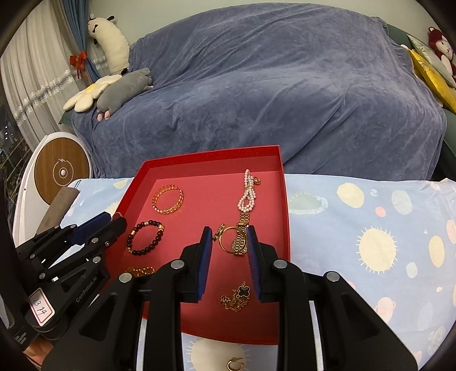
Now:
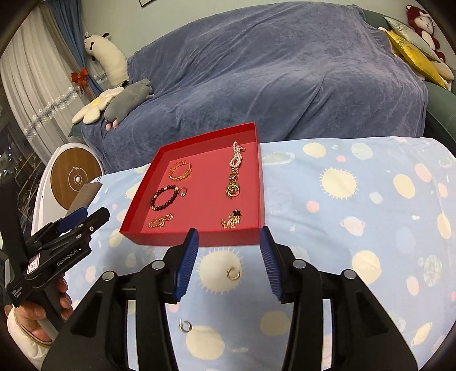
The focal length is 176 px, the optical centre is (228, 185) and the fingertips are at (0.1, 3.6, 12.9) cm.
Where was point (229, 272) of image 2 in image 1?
[230, 364]
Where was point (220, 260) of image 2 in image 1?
[218, 353]
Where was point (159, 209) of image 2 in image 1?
[137, 254]
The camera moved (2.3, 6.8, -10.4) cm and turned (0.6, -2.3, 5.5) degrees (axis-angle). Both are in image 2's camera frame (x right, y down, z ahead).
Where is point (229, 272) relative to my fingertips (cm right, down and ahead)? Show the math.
Match in image 1: (230, 364)
Lens distortion: too large to triangulate
Estimated depth: about 21.1 cm
Right of the camera: about 0.2 cm
Down from the camera: about 11.5 cm
From the fingertips = (right, down, depth) - fingertips = (0.2, 11.5, 21.1) - (0.1, 3.6, 12.9) = (0.1, 7.9, 8.2) cm
If I closed now, would that point be between the fingertips? no
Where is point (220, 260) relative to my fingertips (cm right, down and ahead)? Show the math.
Match in image 1: (218, 353)
Lens distortion: too large to triangulate
Estimated depth: about 22.7 cm
Right of the camera: about -1.1 cm
Down from the camera: about 10.3 cm
From the fingertips = (right, down, depth) - fingertips = (-1.1, 10.3, 22.7) - (0.1, 3.6, 12.9) = (-1.2, 6.7, 9.8) cm
If I closed now, would that point be between the fingertips? no
